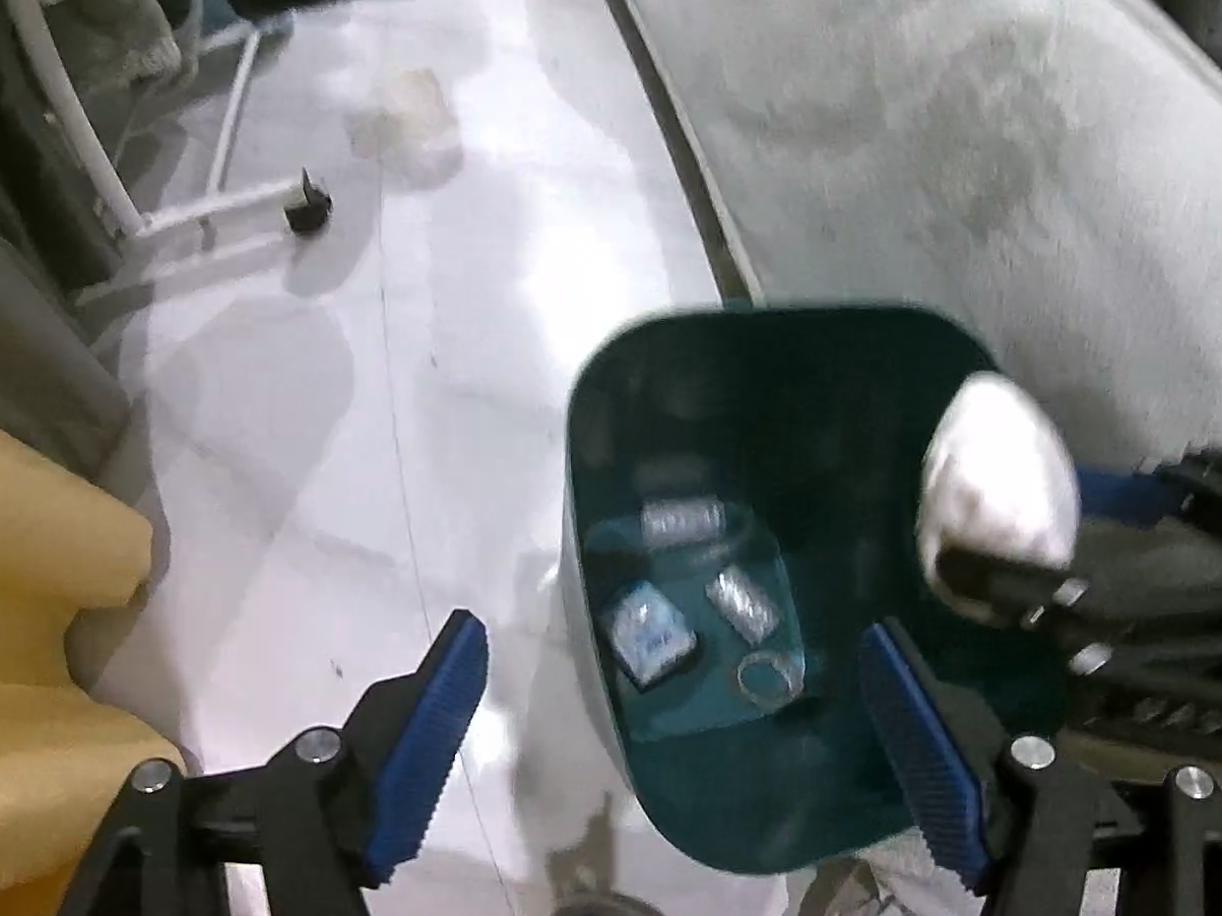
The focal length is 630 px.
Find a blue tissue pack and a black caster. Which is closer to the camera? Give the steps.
Blue tissue pack: at (649, 632), depth ≈ 44.3 cm
Black caster: at (306, 209), depth ≈ 49.1 cm
Compare the depths: 44.3 < 49.1
Closer to the camera: blue tissue pack
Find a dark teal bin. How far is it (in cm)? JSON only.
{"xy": [837, 369], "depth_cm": 31.6}
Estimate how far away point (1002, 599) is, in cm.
14.3
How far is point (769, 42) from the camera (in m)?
0.39
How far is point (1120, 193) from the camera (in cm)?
19.9
